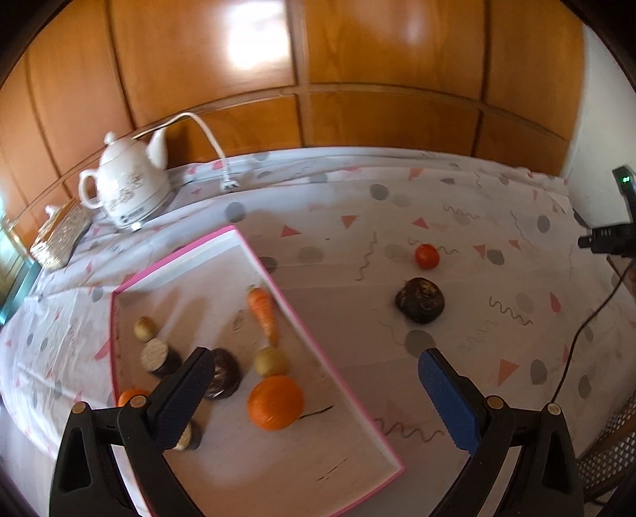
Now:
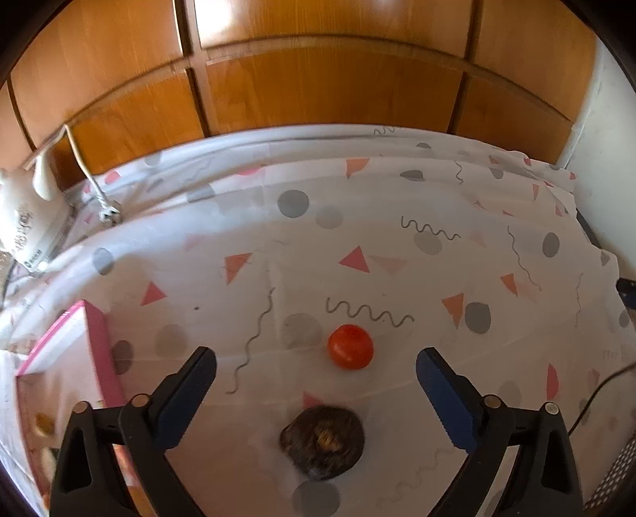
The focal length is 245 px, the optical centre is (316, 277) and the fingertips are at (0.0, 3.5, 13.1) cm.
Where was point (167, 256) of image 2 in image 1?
[295, 213]
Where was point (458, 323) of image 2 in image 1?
[483, 258]
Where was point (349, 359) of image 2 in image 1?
[428, 260]
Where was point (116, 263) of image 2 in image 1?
[247, 214]
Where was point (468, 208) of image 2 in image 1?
[485, 201]
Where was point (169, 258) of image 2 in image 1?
[297, 214]
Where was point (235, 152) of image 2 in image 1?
[330, 159]
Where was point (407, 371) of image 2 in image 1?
[460, 274]
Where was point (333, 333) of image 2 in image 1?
[418, 248]
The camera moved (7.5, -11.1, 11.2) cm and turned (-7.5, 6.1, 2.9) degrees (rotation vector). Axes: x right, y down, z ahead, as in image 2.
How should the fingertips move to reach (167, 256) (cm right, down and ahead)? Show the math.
In image 1: (295, 213)
Lens distortion: too large to triangulate
Estimated depth ≈ 20.7 cm
Right of the camera ≈ -14.5 cm
Down from the camera ≈ -2.0 cm
Offset = (right, down, depth) - fingertips = (-14.5, -2.0, 20.7) - (0.0, 3.5, 13.1) = (-14.5, -5.5, 7.6) cm
Would the fingertips close on that exact spot? no
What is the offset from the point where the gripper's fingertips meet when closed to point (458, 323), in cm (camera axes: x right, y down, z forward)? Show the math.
In image 1: (483, 258)
Lens distortion: too large to triangulate
Estimated depth ≈ 17.4 cm
Right of the camera ≈ 11.7 cm
Down from the camera ≈ 3.8 cm
Offset = (right, down, depth) - fingertips = (11.7, 3.8, 17.4) - (0.0, 3.5, 13.1) = (11.7, 0.3, 4.3) cm
Would the fingertips close on that exact spot? no
